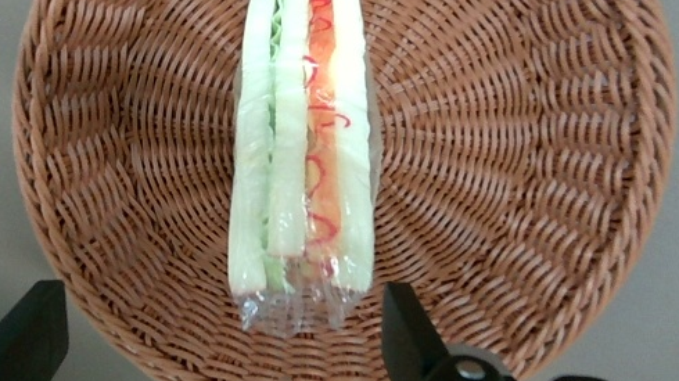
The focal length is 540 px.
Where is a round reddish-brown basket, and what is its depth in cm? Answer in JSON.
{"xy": [518, 38], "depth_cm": 27.0}
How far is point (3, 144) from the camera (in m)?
0.306
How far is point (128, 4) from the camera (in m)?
0.265
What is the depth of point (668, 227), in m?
0.296
